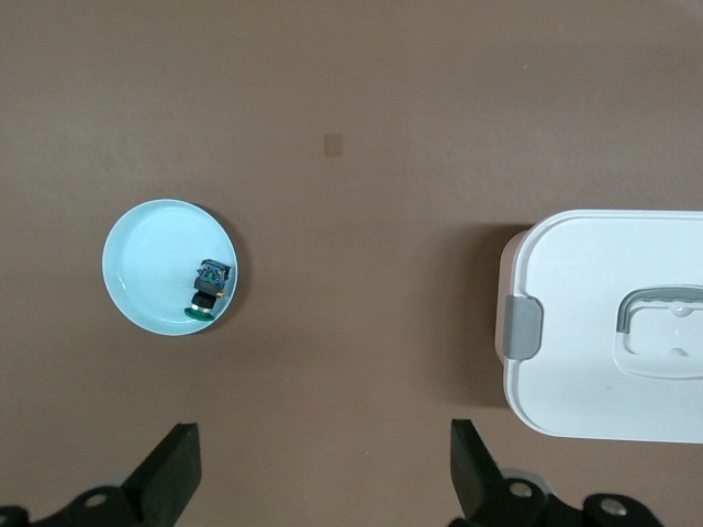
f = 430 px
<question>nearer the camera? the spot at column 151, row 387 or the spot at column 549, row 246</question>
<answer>That would be the spot at column 549, row 246.</answer>
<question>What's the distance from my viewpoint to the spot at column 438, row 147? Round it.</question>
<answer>I'd estimate 56 cm.</answer>
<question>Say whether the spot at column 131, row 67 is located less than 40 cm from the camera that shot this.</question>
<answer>No.</answer>
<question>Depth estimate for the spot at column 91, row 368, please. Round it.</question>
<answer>Close to 61 cm.</answer>
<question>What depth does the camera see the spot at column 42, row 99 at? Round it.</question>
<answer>It's 57 cm away.</answer>
